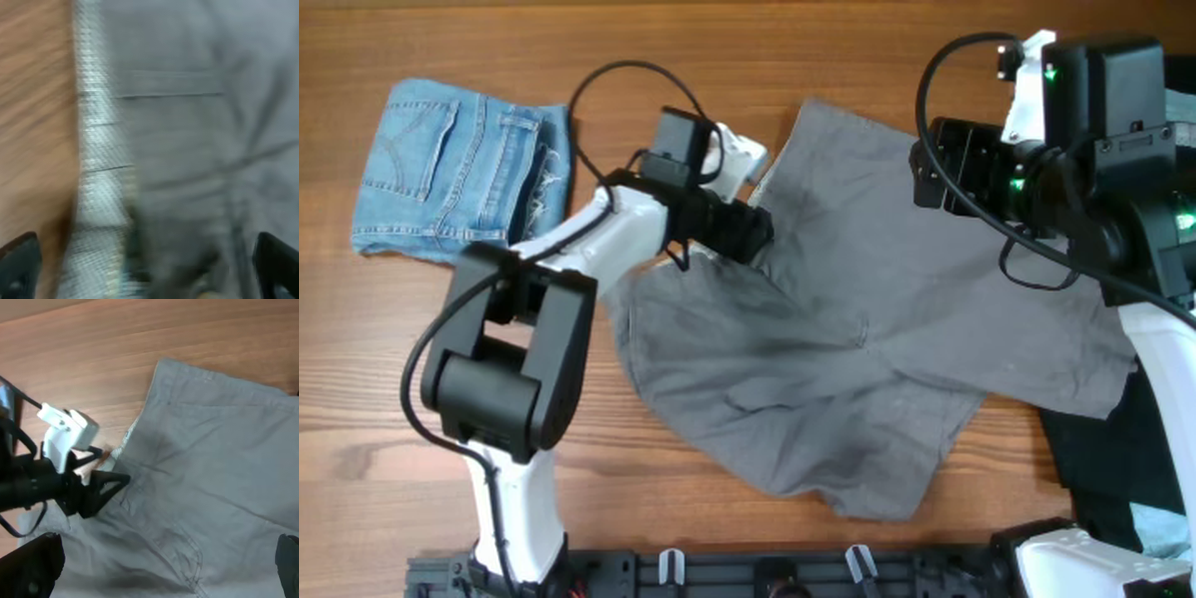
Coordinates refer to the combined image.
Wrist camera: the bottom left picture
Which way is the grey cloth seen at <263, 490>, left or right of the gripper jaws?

Right

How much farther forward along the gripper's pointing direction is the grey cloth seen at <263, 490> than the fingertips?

Approximately 250 millimetres

